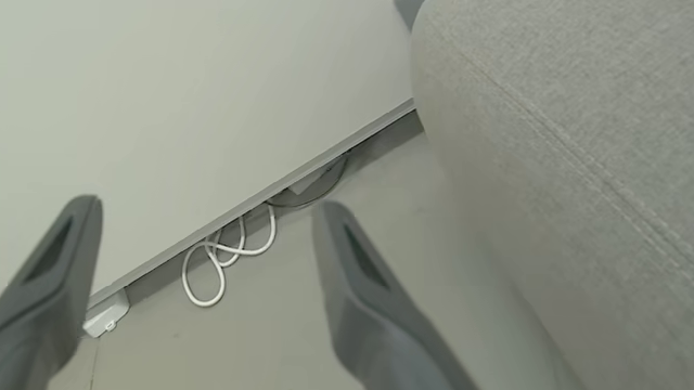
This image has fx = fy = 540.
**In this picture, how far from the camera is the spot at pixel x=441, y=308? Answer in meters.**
Somewhere near 0.659 meters.

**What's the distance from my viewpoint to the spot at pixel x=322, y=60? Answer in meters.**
I'd say 0.751 meters.

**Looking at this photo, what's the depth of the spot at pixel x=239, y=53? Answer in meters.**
About 0.706 meters.

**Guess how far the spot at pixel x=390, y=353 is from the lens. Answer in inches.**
About 3.1 inches.

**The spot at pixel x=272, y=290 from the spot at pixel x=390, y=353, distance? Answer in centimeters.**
It's about 73.8 centimeters.

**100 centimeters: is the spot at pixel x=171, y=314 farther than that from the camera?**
no

